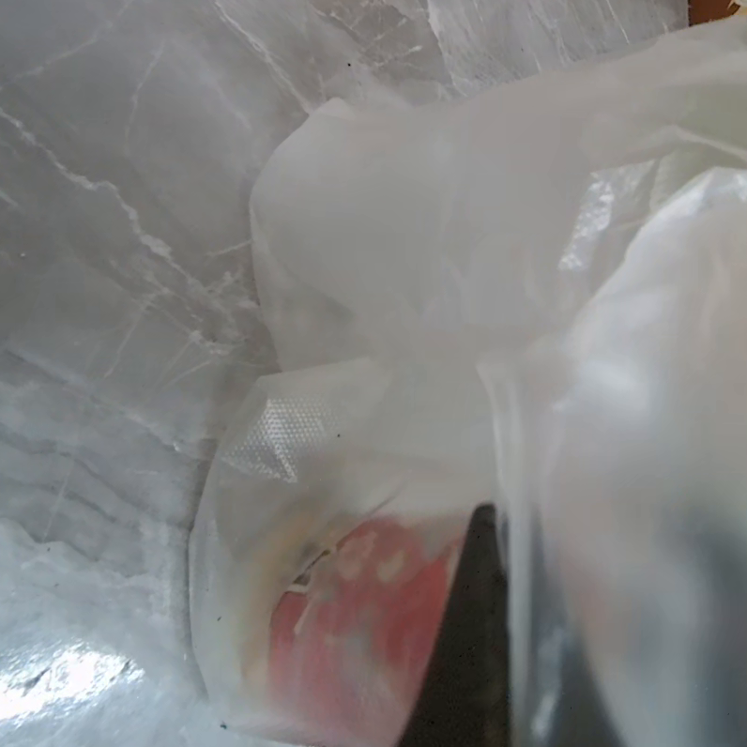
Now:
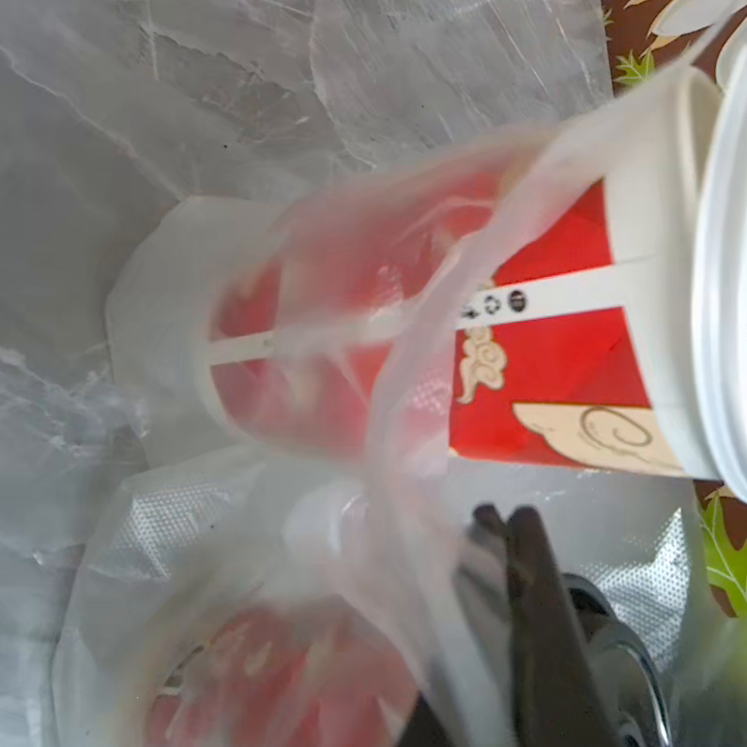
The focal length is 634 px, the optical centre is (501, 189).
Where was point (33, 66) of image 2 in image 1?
out of view
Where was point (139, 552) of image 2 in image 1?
[269, 451]
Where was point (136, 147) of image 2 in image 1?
[272, 54]
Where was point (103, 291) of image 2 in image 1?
[239, 194]
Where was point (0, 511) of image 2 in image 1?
[145, 397]
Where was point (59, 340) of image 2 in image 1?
[200, 236]
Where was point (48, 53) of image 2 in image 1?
out of view
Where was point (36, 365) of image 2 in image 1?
[179, 258]
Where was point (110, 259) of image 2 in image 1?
[246, 163]
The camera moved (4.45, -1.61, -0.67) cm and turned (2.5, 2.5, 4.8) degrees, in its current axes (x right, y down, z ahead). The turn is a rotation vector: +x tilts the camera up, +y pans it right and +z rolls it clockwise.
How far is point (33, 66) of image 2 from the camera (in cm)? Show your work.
Same point in image 1: out of view, so can't triangulate
Estimated depth: about 24.4 cm
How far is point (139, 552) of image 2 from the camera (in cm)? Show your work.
Same point in image 1: (269, 451)
Lens distortion: small, but non-square pixels can throw off triangulation
Estimated depth: about 22.6 cm
